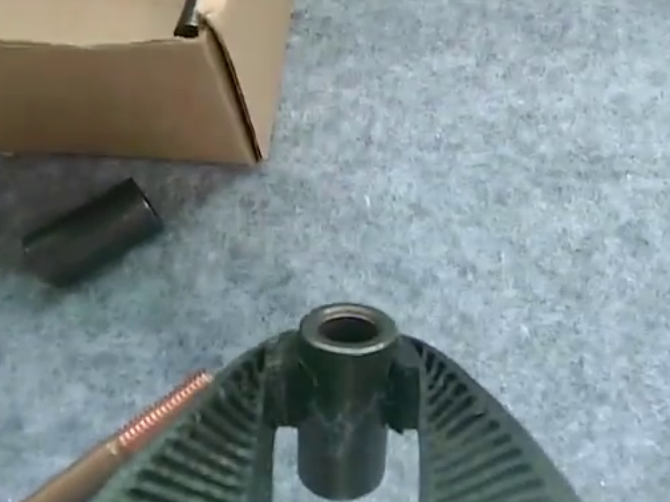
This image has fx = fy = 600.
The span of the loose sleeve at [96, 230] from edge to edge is 1.8 centimeters.
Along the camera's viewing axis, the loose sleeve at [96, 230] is 17.1 centimeters out.
